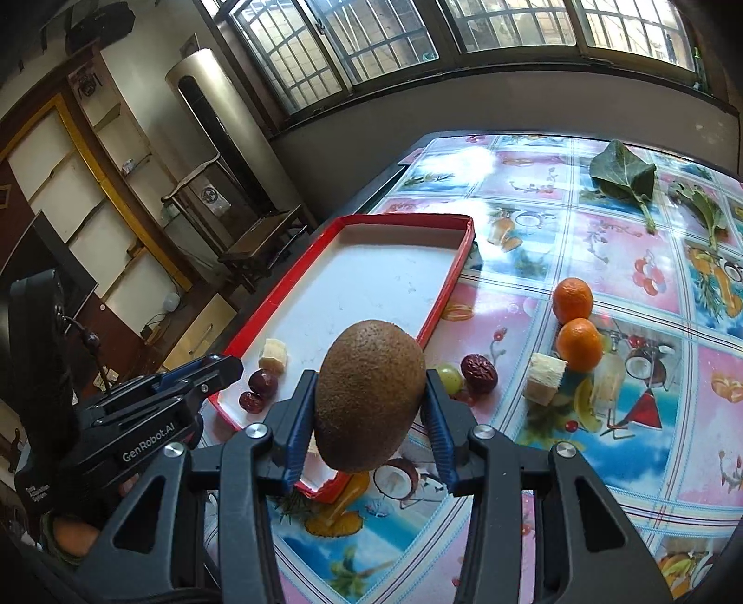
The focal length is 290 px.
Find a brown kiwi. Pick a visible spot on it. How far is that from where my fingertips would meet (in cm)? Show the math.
Where the fingertips would meet: at (371, 385), depth ≈ 12.9 cm
Brown kiwi: at (372, 372), depth ≈ 8.6 cm
Forward = object depth - fingertip depth = 8.6 - 12.9 = -4.3 cm
Right of the fingertips ≈ 0.0 cm
Down from the fingertips ≈ -1.6 cm
Total distance = sqrt(forward^2 + right^2 + down^2) = sqrt((-4.3)^2 + 0.0^2 + (-1.6)^2) = 4.6 cm
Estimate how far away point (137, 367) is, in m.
1.361
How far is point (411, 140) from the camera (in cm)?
121.4
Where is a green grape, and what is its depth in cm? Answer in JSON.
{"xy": [450, 376], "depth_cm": 18.2}
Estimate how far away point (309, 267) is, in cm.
36.0
